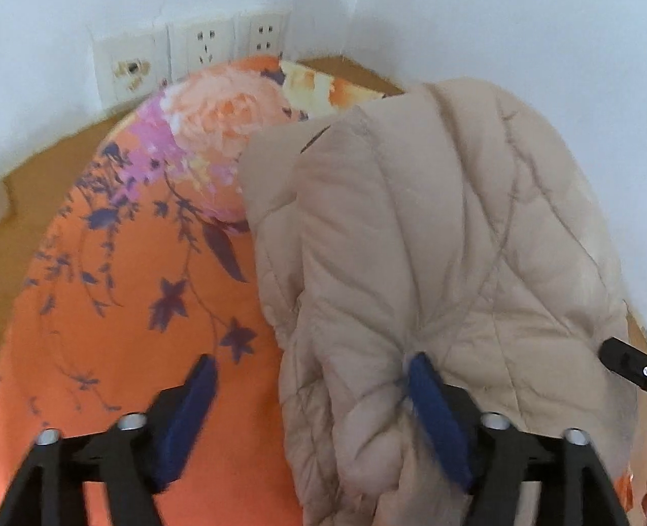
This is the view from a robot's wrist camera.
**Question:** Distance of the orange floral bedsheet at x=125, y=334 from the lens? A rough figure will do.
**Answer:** Its depth is about 15 cm.

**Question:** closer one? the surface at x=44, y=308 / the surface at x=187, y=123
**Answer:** That's the surface at x=44, y=308.

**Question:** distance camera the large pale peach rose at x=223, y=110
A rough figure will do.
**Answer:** It's 26 cm away.

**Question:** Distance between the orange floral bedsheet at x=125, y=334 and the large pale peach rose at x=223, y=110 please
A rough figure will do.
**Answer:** Around 22 cm, point to point.

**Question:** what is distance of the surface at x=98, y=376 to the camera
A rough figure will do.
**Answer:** The depth is 14 cm.

